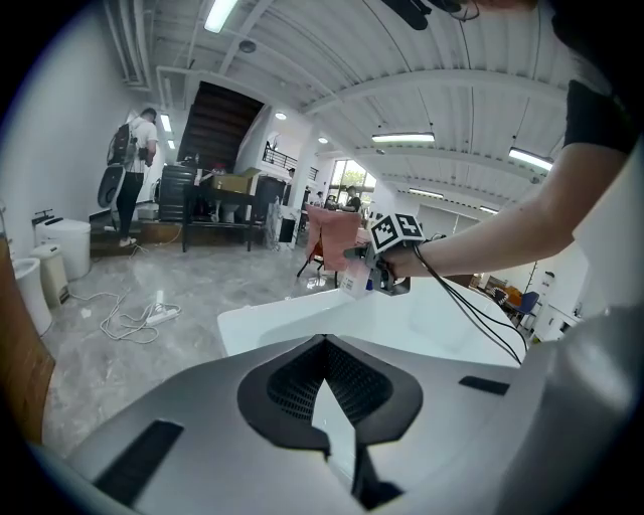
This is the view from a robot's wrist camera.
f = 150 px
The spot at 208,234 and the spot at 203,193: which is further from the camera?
the spot at 208,234

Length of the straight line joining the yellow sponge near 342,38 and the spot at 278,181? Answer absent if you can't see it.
absent

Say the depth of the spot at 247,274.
about 158.0 centimeters

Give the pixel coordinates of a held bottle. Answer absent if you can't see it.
354,277

